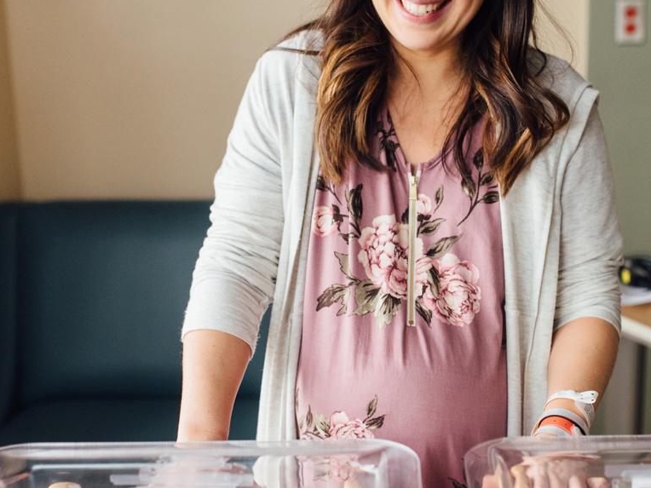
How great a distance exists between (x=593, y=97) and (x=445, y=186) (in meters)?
0.23

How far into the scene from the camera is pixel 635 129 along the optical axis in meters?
3.18

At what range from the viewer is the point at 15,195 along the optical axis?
3.09 meters

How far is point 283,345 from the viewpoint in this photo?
4.43 feet

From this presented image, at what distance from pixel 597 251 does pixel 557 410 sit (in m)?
0.28

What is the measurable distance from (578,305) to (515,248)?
0.12 metres

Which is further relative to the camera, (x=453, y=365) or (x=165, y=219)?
(x=165, y=219)

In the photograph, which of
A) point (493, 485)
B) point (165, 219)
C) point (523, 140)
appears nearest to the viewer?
point (493, 485)

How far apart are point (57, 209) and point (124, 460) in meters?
2.03

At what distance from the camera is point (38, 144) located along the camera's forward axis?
10.2ft

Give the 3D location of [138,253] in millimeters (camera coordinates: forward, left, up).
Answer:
(2822, 522, -29)

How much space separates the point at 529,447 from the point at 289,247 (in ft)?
1.64

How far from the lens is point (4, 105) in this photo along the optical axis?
3002mm

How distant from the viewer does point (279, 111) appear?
1.34m

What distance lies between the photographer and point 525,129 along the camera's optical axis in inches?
50.7

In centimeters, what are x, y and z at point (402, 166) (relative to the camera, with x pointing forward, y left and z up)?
(135, -11, 10)

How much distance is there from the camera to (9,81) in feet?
9.96

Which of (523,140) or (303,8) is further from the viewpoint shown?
(303,8)

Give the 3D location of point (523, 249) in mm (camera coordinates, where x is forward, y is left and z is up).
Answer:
(1315, -266, -8)

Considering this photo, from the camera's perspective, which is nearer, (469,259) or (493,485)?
(493,485)

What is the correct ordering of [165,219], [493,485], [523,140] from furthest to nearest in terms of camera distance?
[165,219], [523,140], [493,485]

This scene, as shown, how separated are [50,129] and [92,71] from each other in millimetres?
216

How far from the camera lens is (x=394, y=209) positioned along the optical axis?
134cm
